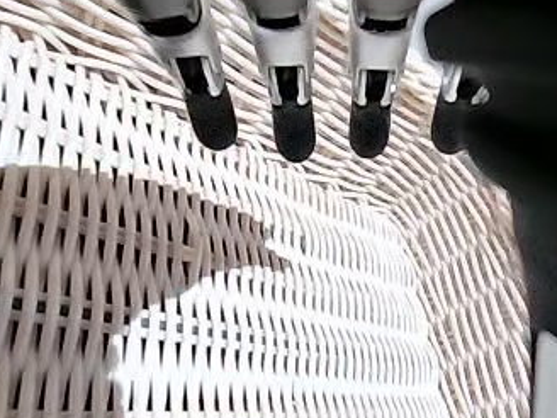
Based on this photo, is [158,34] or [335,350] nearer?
[158,34]

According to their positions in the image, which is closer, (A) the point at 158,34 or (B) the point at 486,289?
(A) the point at 158,34

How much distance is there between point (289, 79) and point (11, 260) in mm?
81

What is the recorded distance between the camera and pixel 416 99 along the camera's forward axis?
0.817ft

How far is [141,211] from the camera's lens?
6.72 inches

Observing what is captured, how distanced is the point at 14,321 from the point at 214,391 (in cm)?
5.8

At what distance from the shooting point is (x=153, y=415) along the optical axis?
13.7 centimetres

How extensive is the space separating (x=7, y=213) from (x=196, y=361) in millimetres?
64

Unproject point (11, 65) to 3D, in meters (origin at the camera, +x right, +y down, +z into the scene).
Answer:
(-0.076, -0.039, 0.164)

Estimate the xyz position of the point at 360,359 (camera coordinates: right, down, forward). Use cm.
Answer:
(3.4, 6.2, 21.1)

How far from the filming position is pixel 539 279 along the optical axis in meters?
0.06

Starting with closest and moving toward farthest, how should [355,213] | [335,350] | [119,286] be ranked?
[119,286], [335,350], [355,213]

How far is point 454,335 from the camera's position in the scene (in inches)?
10.03

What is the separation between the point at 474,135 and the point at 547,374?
0.03 meters

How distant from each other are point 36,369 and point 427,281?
0.20 metres

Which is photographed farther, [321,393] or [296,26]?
[321,393]

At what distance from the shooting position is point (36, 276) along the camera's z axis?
13.5 centimetres

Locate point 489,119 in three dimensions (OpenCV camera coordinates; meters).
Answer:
(0.024, -0.010, 0.063)

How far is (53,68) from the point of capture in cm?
17.5

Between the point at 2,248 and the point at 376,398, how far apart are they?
0.14 meters

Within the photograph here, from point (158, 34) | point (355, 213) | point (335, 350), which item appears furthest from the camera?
point (355, 213)

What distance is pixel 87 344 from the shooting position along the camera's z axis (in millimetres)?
135

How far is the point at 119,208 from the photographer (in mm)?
166
